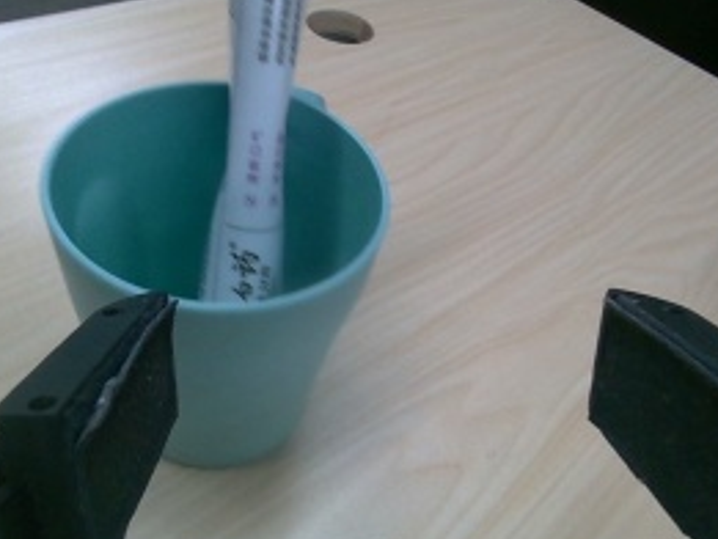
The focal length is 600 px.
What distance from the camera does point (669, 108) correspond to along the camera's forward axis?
0.450 m

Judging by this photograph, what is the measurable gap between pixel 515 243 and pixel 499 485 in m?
0.133

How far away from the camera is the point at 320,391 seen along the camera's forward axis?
0.756 feet

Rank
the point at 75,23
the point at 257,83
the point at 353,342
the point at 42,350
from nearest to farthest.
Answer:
the point at 257,83, the point at 42,350, the point at 353,342, the point at 75,23

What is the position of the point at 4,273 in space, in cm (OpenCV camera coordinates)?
(-14.5, 0.2, 23.5)

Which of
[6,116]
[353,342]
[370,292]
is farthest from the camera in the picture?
[6,116]

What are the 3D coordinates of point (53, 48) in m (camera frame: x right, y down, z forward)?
(-0.182, -0.132, 0.349)

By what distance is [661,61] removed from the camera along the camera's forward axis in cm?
50.4

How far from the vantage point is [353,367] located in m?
0.241

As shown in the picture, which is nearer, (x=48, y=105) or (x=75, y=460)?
(x=75, y=460)

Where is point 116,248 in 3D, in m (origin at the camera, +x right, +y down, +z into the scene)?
(-0.079, -0.007, 0.191)

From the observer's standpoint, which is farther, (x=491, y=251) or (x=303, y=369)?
(x=491, y=251)

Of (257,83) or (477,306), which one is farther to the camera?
(477,306)

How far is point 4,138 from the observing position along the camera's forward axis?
28.9 centimetres

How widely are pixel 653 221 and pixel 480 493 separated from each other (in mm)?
212

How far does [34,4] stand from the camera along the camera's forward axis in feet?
5.310

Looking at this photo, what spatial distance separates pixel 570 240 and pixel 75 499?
0.983 ft

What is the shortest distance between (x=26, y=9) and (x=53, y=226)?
1819mm

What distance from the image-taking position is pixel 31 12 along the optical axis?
1.592m

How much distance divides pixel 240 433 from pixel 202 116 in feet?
0.324

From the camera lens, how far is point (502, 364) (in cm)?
25.8

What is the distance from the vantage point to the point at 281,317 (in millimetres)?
131

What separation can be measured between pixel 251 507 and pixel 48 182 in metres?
0.120
